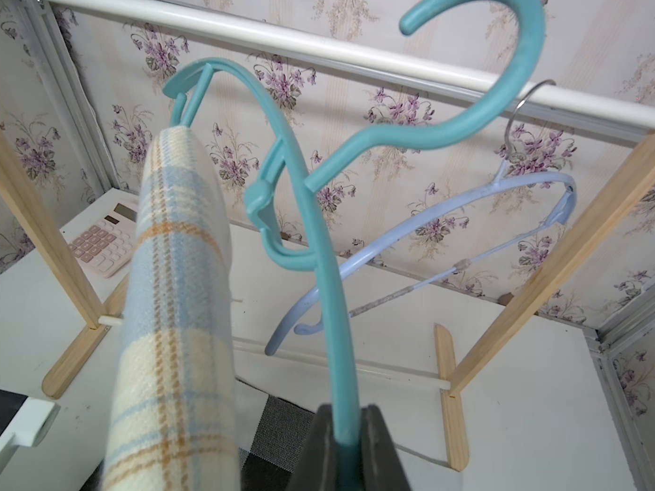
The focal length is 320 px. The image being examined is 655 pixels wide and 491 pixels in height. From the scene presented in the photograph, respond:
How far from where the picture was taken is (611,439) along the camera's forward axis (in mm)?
505

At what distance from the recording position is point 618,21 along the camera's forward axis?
1.250 feet

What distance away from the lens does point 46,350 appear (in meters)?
0.511

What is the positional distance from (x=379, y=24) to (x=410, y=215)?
0.319 metres

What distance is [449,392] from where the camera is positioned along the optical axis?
0.513 metres

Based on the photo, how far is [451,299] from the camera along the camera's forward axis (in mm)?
667

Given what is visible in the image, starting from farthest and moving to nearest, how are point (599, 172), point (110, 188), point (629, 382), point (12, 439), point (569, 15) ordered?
point (110, 188) > point (629, 382) > point (599, 172) > point (569, 15) > point (12, 439)

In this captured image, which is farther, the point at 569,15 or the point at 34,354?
the point at 34,354

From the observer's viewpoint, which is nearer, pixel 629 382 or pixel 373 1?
pixel 373 1

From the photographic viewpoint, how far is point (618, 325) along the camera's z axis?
0.642 metres

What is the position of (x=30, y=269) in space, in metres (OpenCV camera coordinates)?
(-0.537, 0.039, 0.603)

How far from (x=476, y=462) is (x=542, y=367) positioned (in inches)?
9.21

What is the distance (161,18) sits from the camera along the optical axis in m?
0.231

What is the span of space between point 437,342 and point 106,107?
2.665 feet

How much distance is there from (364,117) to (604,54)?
34.3cm

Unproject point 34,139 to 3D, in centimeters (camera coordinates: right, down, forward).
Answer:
(-55.7, -19.0, 63.0)

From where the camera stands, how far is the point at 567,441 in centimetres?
49.6
